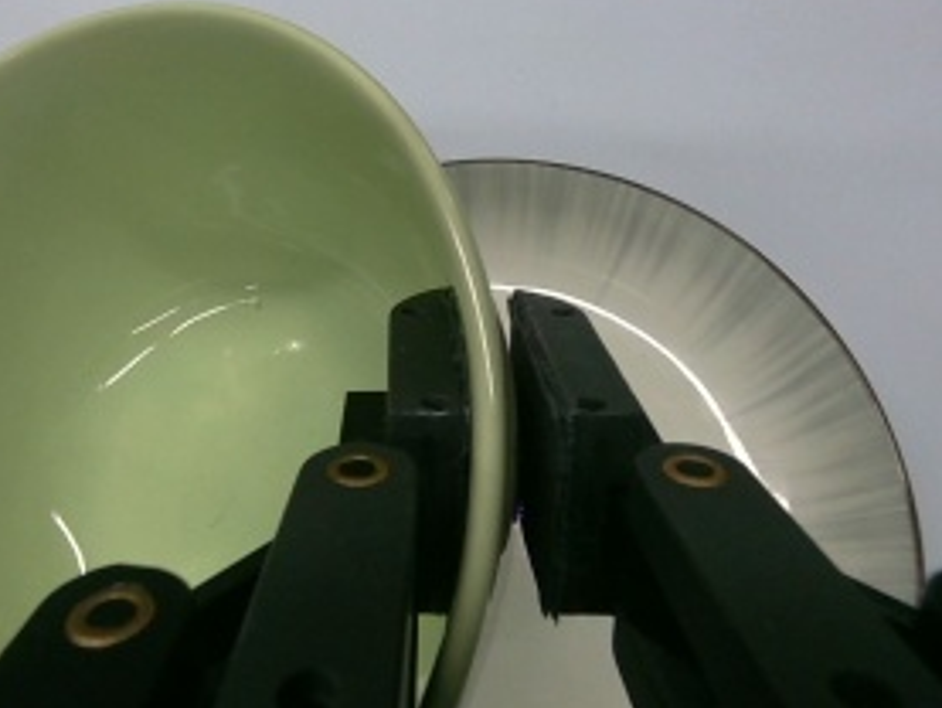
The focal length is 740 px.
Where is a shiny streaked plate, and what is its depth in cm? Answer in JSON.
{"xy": [736, 362], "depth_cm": 18.3}
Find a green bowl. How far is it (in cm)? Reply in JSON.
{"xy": [69, 342], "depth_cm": 16.5}
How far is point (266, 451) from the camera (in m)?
0.163
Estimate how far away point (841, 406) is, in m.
0.164
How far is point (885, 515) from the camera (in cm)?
15.2
